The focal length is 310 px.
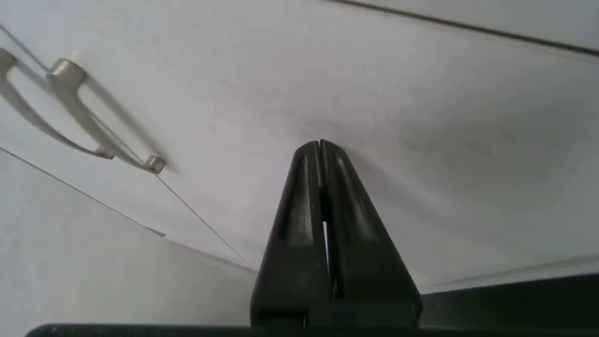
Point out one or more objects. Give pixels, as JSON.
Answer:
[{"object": "handles", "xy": [87, 118]}]

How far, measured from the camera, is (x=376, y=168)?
0.566ft

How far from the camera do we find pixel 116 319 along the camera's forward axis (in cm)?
80.9

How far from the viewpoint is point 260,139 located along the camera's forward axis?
192 mm

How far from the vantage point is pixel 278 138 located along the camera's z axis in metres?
0.182
